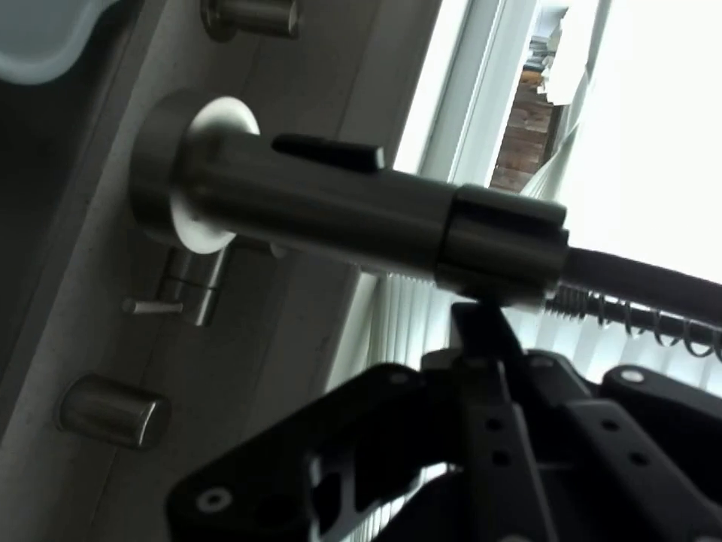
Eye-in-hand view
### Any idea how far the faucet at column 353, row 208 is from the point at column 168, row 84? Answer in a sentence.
That's roughly 0.342 metres.

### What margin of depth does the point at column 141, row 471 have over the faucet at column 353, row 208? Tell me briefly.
Just about 0.326 metres.

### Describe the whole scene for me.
A metal kitchen-style faucet with a spring coil stands by a sink, seen at a steep tilt. A black robot gripper reaches in from the bottom of the view, close to the faucet. Behind it is a bright window with pale, pleated material across part of it and some brown wood visible outside.

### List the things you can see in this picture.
Faucet, black gripper, metal fixtures, sink edge, window, pale curtain or blind

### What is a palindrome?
A palindrome is a word or phrase that reads the same forwards and backwards, such as "level".

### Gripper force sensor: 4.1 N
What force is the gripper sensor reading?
4.1 N

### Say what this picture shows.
A black gripper is held close to a metal faucet beside a sink, in front of a bright window.

